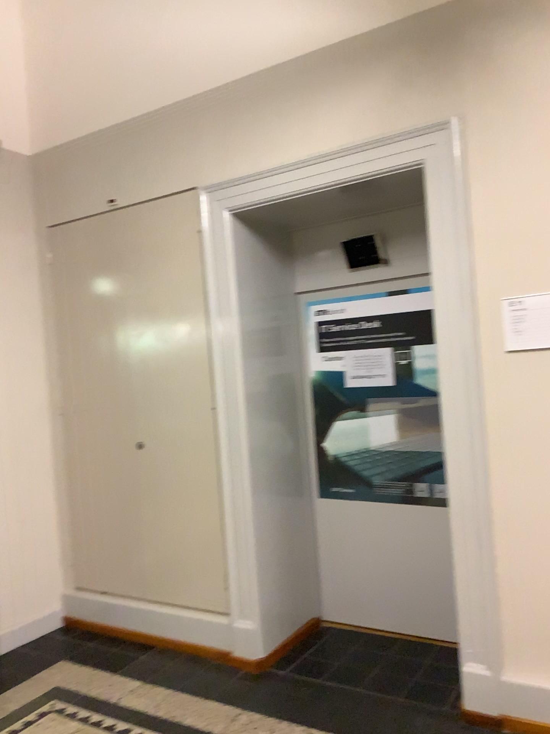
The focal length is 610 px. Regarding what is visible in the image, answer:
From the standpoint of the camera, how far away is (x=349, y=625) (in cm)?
353

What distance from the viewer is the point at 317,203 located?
316 cm

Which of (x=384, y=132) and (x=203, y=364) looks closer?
(x=384, y=132)

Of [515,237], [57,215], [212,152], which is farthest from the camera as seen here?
[57,215]

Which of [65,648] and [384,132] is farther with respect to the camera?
[65,648]

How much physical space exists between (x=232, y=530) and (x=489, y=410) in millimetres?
1495

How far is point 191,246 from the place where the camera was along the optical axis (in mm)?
3320

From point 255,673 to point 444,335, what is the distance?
6.27ft

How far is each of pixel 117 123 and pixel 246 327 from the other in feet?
4.96

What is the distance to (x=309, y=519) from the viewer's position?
11.6 ft

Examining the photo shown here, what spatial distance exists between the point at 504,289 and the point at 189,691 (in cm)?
233

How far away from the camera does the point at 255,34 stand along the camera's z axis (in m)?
3.05

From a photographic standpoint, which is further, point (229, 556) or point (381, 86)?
point (229, 556)

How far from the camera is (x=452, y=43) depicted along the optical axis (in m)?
2.56

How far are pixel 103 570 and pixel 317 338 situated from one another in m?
1.95

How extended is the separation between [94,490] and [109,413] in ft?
1.69

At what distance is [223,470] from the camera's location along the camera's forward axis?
3.23m

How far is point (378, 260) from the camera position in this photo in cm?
341

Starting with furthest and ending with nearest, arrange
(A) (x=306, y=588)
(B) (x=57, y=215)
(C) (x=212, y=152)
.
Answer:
1. (B) (x=57, y=215)
2. (A) (x=306, y=588)
3. (C) (x=212, y=152)

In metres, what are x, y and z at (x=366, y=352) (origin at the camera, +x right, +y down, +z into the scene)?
(0.53, -0.04, 3.47)

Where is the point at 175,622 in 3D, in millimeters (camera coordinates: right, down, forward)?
(-557, 1479, 3424)

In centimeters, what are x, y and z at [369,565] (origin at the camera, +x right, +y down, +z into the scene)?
(55, 119, 351)

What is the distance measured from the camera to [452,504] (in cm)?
260
